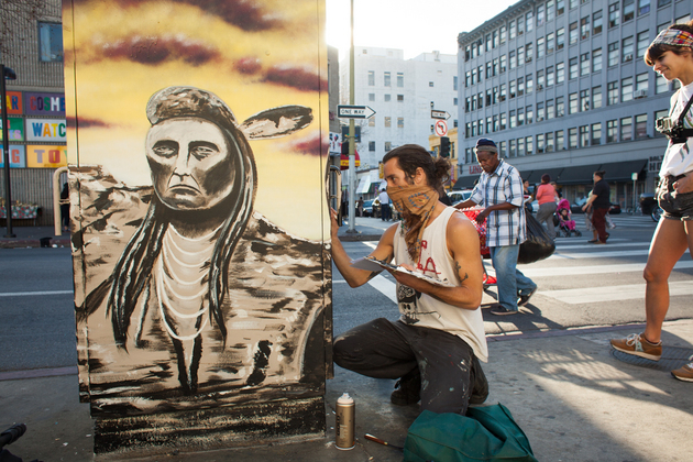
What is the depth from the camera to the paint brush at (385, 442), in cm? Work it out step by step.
Edges: (364, 435), (403, 448)
Actual size across the line of sight ≈ 19.6 cm
Apparent size = √((403 − 364)² + (448 − 435)²) = 41 px
Focal length ≈ 500 px
Depth = focal length × actual size / apparent size = 500 × 19.6 / 41 = 239.0 cm
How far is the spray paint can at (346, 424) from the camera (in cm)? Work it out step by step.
Edges: (345, 392), (344, 450)
Actual size across the line of sight ≈ 26.7 cm
Apparent size = √((345 − 344)² + (450 − 392)²) = 58 px
Depth = focal length × actual size / apparent size = 500 × 26.7 / 58 = 230.2 cm
